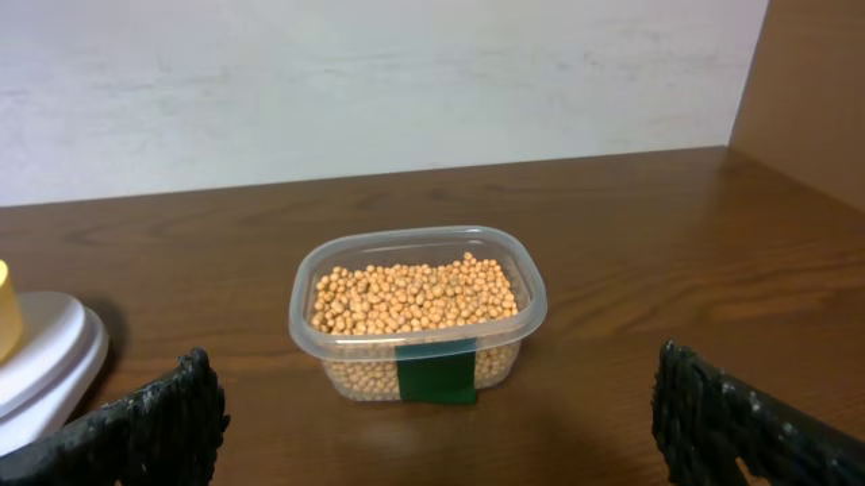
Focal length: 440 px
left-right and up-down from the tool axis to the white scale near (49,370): 24.7 cm left and 12.3 cm down
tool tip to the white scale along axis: 14.8 cm
